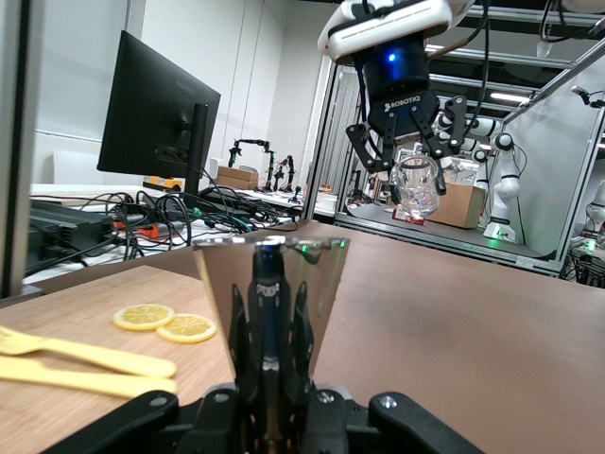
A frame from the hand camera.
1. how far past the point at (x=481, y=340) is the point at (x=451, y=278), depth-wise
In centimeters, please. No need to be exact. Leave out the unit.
40
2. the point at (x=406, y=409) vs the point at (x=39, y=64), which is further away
point at (x=39, y=64)
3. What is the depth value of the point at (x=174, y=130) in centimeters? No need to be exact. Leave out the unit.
107
